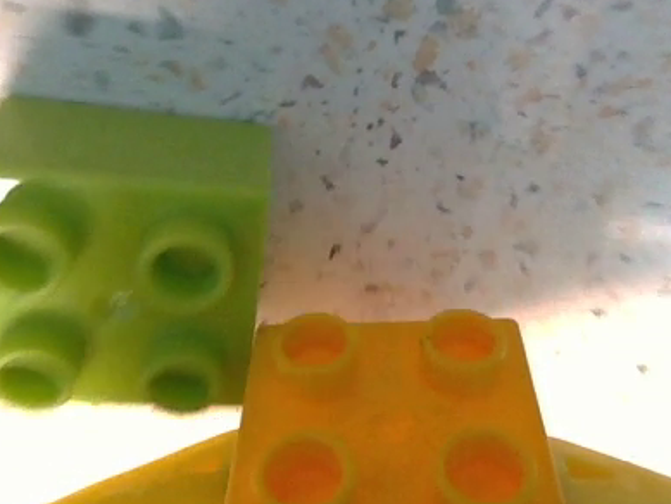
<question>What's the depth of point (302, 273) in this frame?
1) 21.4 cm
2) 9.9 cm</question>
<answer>2) 9.9 cm</answer>
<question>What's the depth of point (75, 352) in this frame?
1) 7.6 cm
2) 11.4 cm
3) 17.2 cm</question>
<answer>1) 7.6 cm</answer>
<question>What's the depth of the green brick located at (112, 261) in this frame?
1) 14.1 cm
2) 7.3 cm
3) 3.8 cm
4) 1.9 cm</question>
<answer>2) 7.3 cm</answer>
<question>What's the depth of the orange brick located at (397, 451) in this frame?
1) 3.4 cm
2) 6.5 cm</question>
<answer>2) 6.5 cm</answer>
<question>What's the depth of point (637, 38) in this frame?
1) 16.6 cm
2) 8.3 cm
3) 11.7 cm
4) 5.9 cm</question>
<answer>2) 8.3 cm</answer>
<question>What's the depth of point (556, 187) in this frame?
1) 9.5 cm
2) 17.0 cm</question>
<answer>1) 9.5 cm</answer>
